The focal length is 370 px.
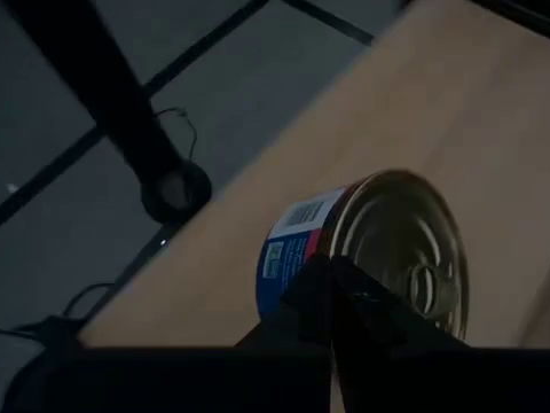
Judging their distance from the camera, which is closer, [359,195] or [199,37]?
[359,195]

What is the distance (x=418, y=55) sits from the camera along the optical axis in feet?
0.98

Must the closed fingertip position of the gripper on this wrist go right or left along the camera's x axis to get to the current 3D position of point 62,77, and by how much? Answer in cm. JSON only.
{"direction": "left", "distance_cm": 47.6}

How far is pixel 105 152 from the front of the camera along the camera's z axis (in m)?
1.50

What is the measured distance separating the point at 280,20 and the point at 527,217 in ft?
6.00

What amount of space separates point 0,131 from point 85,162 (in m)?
0.38

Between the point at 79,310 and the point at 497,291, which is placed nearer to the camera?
the point at 497,291

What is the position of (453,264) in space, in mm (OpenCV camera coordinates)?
(71, 23, 143)

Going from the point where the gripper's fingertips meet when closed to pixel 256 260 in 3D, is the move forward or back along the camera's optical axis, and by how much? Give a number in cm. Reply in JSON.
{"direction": "forward", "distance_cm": 12.4}

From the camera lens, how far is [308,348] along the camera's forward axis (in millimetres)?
57

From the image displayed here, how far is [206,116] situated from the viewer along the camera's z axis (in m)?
1.58

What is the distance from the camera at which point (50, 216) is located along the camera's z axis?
4.590 ft

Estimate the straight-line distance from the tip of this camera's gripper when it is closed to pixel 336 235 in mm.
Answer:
17

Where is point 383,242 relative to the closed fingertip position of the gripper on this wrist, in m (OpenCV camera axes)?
(0.022, -0.007, 0.024)

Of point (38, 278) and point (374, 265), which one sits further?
point (38, 278)

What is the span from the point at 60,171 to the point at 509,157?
1.57 metres

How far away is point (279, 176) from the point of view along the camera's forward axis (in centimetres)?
25.8

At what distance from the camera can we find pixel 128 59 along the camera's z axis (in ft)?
5.64

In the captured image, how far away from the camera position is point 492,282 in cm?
21.7

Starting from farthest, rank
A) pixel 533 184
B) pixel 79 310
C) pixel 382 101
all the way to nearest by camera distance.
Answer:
1. pixel 79 310
2. pixel 382 101
3. pixel 533 184

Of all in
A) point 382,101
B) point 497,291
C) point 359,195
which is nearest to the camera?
point 359,195

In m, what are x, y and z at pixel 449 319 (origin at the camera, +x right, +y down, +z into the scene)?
(0.068, 0.044, 0.139)

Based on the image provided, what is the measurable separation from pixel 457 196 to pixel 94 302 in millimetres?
1283

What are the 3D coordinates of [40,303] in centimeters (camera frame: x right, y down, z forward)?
(-77.6, 32.2, 127.6)

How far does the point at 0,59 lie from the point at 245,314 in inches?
79.17

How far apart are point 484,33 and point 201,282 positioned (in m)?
0.31

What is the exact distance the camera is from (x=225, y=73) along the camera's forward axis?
1.68 m
